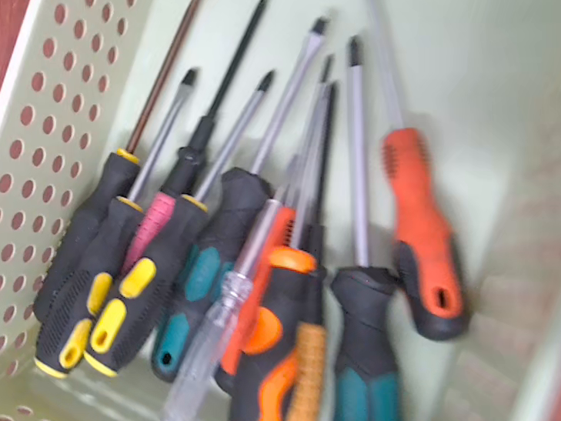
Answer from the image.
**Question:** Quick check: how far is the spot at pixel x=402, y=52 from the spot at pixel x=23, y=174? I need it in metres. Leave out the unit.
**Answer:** 0.183

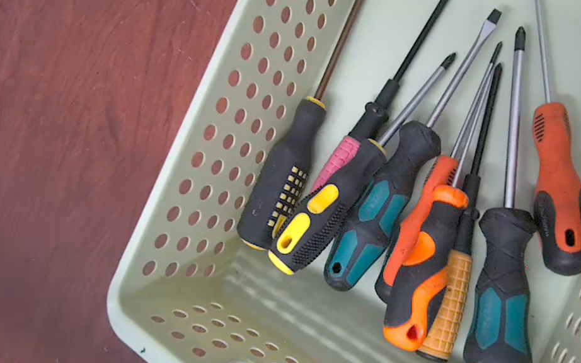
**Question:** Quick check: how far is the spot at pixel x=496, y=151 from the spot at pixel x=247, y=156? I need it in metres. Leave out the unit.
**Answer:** 0.147

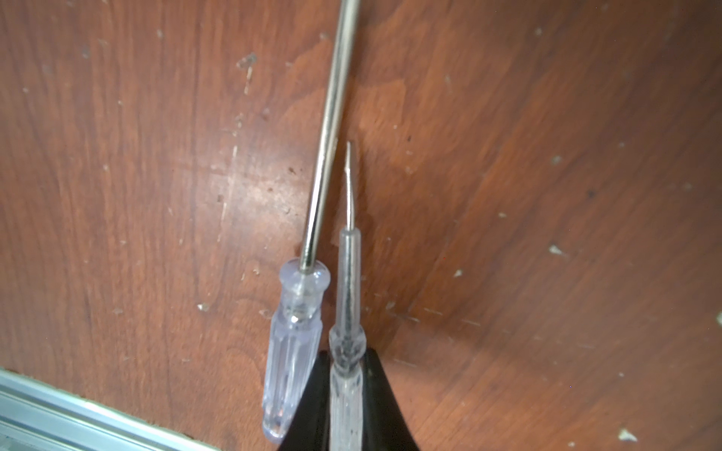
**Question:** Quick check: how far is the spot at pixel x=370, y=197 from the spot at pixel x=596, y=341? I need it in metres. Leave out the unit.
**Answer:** 0.091

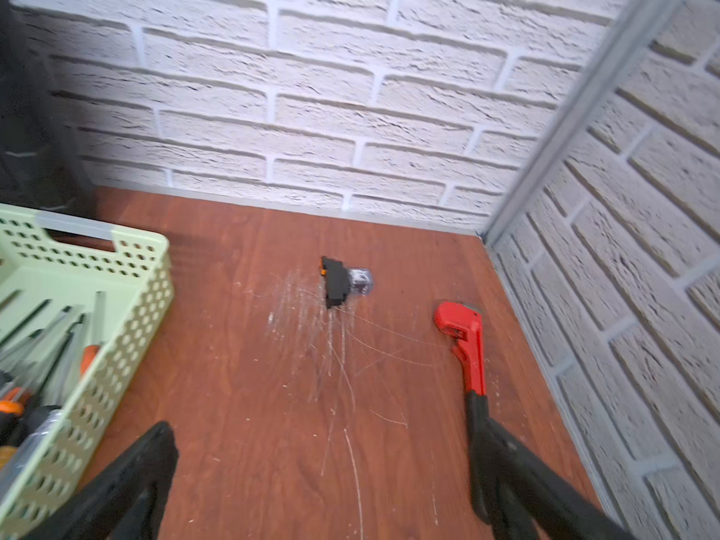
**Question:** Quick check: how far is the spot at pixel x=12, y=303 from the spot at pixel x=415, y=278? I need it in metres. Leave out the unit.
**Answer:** 0.505

